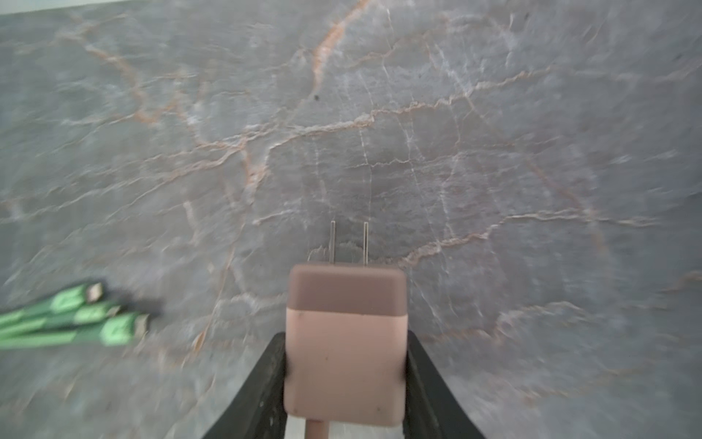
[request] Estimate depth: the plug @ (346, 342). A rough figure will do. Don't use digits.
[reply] Seven centimetres
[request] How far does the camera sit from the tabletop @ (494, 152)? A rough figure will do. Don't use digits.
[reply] Twelve centimetres
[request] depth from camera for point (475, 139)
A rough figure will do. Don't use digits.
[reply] Thirteen centimetres
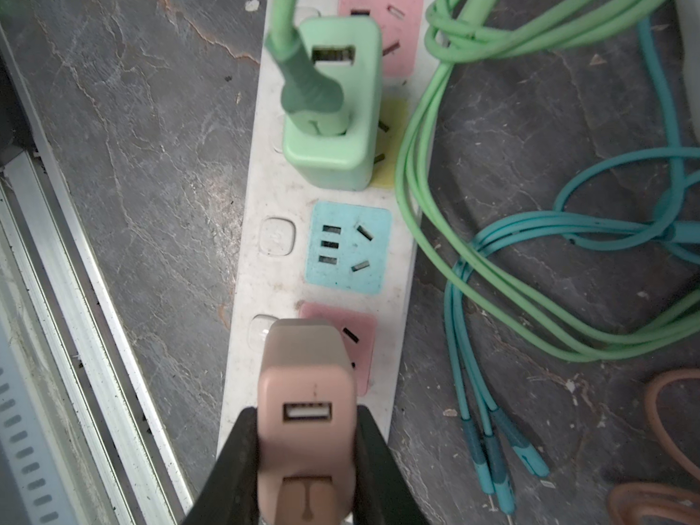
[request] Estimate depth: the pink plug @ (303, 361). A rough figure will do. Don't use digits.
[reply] Eight centimetres
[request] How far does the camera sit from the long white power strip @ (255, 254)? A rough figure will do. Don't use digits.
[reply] Fourteen centimetres
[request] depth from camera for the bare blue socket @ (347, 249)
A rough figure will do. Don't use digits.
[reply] Fourteen centimetres
